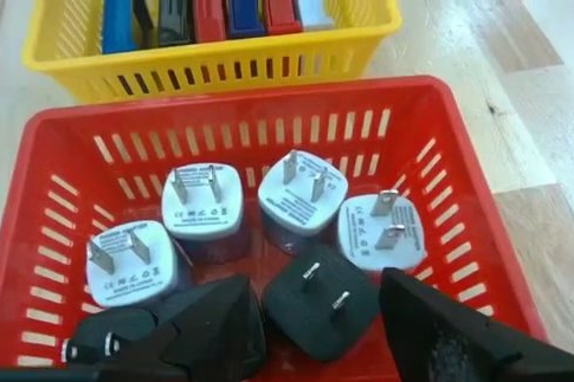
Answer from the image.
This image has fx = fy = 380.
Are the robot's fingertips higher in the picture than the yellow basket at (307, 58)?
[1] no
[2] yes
[1]
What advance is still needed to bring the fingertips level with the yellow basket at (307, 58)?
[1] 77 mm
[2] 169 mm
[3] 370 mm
[1]
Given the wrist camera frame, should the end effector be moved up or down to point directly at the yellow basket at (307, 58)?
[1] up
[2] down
[1]
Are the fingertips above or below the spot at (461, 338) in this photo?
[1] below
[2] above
[2]
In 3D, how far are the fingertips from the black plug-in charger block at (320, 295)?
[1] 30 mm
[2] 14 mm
[2]
